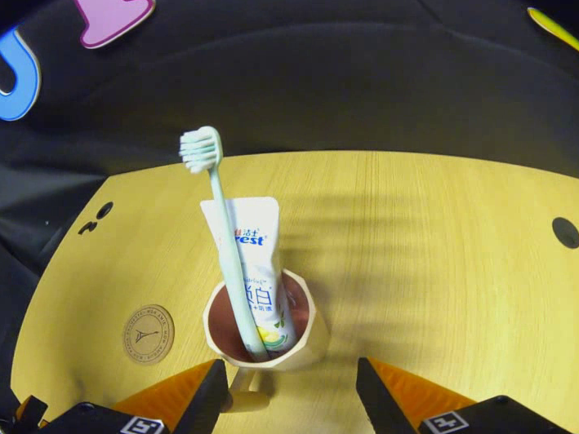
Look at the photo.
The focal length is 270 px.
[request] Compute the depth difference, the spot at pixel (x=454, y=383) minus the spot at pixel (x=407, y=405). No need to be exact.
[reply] 3 inches
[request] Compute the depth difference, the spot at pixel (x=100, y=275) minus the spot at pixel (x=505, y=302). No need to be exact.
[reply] 7 inches
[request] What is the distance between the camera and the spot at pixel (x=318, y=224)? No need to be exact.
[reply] 12 inches
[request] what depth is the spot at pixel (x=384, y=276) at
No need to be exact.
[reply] 10 inches
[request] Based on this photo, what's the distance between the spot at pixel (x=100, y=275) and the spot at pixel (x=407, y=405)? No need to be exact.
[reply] 19 inches
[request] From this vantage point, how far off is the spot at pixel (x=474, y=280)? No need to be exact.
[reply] 8 inches
